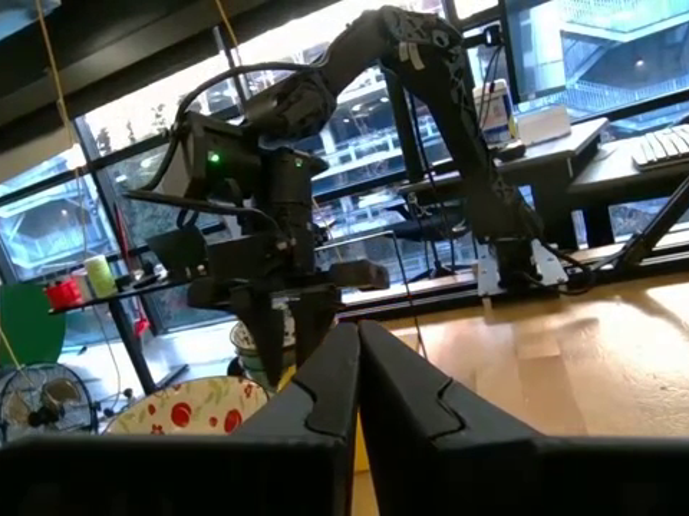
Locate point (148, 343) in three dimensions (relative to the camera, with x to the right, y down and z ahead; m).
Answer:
(-1.570, 0.683, 3.603)

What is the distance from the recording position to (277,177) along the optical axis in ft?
1.376

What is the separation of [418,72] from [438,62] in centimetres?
2.7

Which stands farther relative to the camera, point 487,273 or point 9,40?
point 9,40

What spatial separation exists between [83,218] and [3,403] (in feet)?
5.425

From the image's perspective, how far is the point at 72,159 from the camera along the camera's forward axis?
3.487 m

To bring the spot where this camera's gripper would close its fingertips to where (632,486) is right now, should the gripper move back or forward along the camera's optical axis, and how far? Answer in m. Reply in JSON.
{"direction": "back", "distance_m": 0.074}

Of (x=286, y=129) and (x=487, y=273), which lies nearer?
(x=286, y=129)

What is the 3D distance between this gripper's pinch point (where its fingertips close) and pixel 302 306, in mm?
317

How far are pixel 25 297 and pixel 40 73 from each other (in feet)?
5.417

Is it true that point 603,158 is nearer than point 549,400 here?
No

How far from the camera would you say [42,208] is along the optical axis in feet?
11.867

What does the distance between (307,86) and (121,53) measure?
3.321 m

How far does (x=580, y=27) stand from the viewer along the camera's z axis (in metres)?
2.823

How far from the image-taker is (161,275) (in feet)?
8.239

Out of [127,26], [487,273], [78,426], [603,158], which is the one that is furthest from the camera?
[127,26]

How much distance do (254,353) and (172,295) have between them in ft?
10.773

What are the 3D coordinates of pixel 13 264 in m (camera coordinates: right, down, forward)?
(-2.837, 0.055, 3.772)

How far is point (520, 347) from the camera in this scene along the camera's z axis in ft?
1.948

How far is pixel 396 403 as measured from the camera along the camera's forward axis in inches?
2.74

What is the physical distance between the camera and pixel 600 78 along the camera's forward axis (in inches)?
113.32

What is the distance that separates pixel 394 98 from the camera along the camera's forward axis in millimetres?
1350

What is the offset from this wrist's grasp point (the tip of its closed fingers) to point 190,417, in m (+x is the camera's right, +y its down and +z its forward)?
(-0.124, 0.105, 0.244)

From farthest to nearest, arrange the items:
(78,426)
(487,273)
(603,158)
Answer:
(78,426)
(603,158)
(487,273)

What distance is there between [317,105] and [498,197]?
346 millimetres

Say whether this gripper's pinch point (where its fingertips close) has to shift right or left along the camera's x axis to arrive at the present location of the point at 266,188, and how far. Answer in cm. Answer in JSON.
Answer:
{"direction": "left", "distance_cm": 7.5}

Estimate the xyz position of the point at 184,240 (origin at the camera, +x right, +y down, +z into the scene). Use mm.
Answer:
(-839, -93, 2377)
